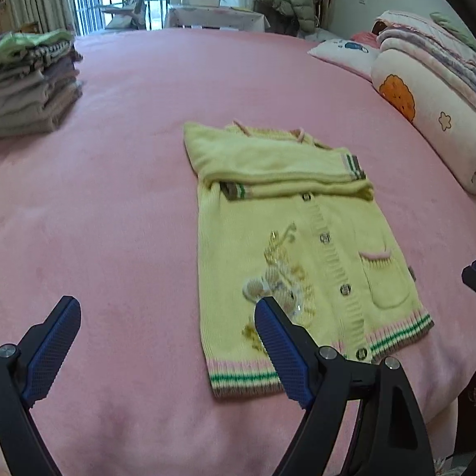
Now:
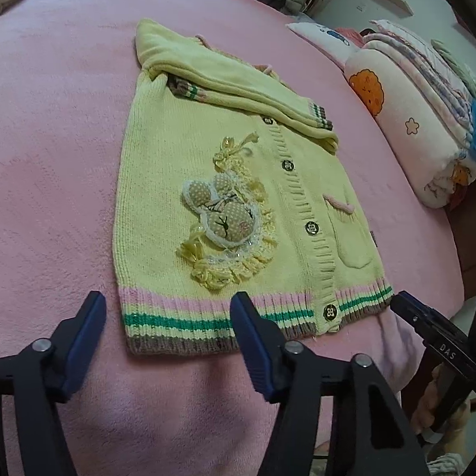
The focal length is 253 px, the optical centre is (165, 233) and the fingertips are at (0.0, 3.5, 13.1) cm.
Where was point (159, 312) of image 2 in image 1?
[231, 372]
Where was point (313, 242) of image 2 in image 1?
[346, 301]
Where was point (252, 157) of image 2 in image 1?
[294, 241]
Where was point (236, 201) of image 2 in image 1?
[281, 288]
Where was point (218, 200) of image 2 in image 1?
[269, 290]
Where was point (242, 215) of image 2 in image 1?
[285, 299]
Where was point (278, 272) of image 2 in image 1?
[316, 331]
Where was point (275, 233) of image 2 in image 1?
[314, 302]
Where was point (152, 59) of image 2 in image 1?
[204, 171]
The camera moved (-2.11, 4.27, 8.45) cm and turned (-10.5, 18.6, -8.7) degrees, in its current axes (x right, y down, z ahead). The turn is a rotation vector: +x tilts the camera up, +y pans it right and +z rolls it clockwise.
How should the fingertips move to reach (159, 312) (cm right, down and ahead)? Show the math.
In image 1: (231, 372)
Lens distortion: too large to triangulate
Depth by eye ≈ 12.7 cm
Right of the camera = (x - centre x) · depth / focal length = (159 - 165) · 12.7 / 253 = -0.3 cm
Down from the camera = (y - centre y) · depth / focal length = (312 - 233) · 12.7 / 253 = 4.0 cm
From the fingertips = (right, down, depth) - fingertips = (-0.3, 4.0, 12.7) - (0.0, 3.5, 13.1) = (-0.3, 0.5, -0.4) cm
Would closing now pinch that exact spot? yes
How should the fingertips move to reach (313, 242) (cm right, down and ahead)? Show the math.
In image 1: (346, 301)
Lens distortion: too large to triangulate
Depth by eye ≈ 18.5 cm
Right of the camera ≈ 12.4 cm
Down from the camera ≈ 0.7 cm
From the fingertips = (right, down, depth) - fingertips = (12.4, 0.7, 18.5) - (0.0, 3.5, 13.1) = (12.4, -2.8, 5.4) cm
Would closing now pinch that exact spot? no
